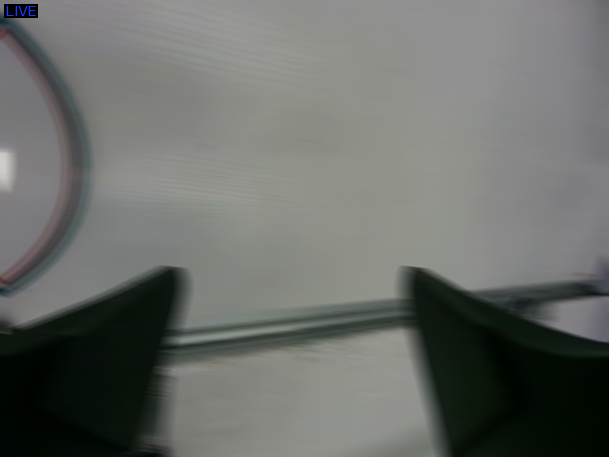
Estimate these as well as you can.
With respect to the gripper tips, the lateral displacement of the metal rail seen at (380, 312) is 91 mm right.
